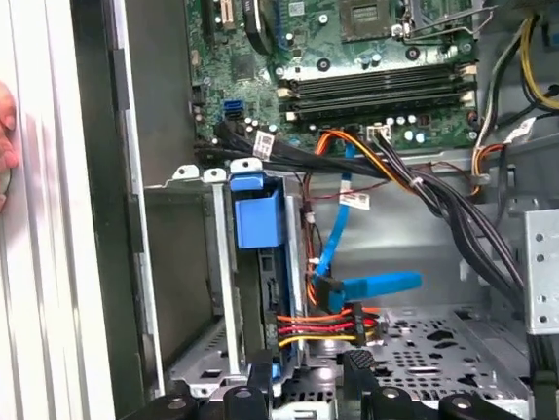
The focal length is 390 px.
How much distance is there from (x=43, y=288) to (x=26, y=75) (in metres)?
0.226

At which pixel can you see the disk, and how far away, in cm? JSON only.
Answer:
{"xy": [259, 225], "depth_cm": 21.0}

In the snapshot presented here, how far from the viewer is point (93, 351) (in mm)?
406

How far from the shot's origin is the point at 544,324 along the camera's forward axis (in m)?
0.186

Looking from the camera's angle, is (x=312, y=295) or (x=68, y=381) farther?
(x=68, y=381)

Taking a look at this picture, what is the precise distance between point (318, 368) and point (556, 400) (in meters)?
0.126

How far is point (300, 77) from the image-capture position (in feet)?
1.132

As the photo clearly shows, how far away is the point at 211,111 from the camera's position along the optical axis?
35.7 centimetres

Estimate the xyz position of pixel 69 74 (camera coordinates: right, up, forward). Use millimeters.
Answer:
(-216, 139, 400)

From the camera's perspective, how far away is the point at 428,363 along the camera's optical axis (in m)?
0.255

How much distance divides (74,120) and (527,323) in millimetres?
425

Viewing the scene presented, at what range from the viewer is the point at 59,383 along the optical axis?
0.413m

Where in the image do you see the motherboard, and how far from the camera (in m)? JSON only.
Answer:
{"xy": [365, 39], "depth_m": 0.334}

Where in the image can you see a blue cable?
[365, 286]

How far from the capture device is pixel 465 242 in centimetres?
23.3

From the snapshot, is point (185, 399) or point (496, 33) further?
point (496, 33)

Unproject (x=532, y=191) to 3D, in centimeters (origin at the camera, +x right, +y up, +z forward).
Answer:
(16.2, 1.2, 24.4)

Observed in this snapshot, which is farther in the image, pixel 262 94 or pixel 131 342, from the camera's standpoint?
pixel 262 94

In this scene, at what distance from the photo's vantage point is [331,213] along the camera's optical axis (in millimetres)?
363

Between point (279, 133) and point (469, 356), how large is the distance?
0.761ft
